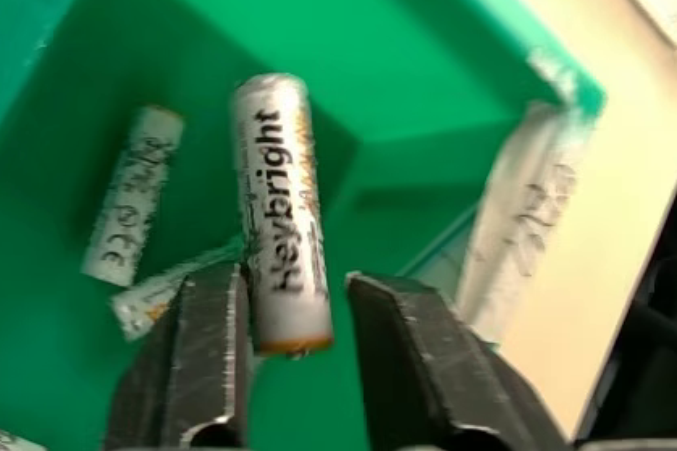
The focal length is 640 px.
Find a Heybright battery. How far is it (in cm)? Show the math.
Position in the image: (280, 210)
Opposite edges: (241, 219), (319, 210)
Size in the image = sqrt((319 - 241)^2 + (219 - 210)^2) = 79 px
True size ≈ 1.4 cm
Depth = focal length * true size / size in the image = 640 * 1.4 / 79 = 11.3 cm
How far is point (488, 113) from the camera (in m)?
0.160
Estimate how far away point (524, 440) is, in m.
0.065
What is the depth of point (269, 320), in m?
0.105
